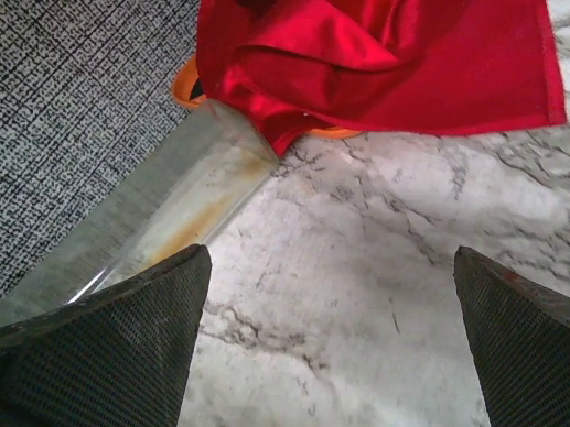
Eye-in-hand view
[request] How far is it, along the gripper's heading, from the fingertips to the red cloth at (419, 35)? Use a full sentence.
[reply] The remaining forward travel before the fingers are even with the red cloth at (419, 35) is 0.180 meters.
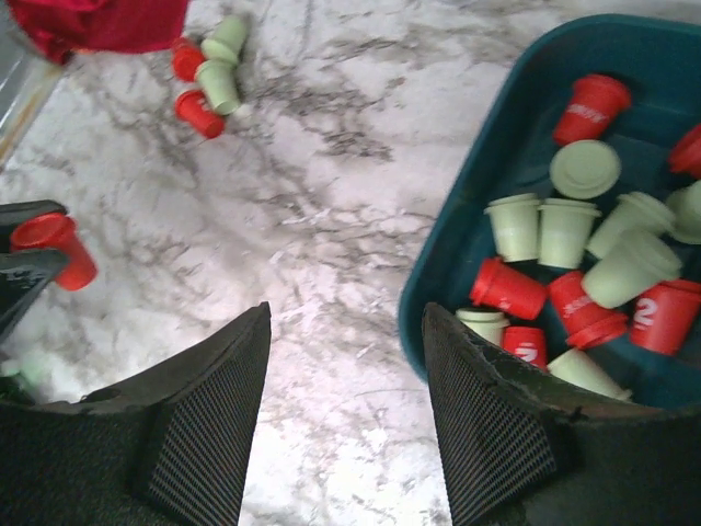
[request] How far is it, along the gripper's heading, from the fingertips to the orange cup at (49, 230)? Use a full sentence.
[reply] The remaining forward travel before the fingers are even with the orange cup at (49, 230) is 0.095 meters.
